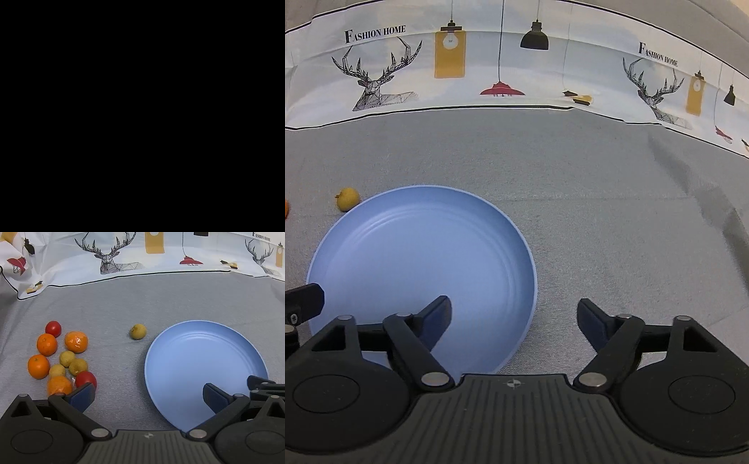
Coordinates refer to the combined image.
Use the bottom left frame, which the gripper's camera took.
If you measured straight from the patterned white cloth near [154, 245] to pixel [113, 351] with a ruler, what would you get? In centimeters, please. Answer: roughly 40.3 centimeters
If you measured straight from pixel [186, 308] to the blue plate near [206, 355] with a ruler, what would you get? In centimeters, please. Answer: roughly 12.1 centimeters
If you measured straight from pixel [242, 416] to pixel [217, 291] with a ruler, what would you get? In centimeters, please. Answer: roughly 37.5 centimeters
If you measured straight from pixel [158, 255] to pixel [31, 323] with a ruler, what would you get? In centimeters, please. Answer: roughly 41.6 centimeters
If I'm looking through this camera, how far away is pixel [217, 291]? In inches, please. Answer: It's roughly 14.9 inches from the lens.
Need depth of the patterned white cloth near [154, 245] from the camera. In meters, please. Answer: 0.475 meters.
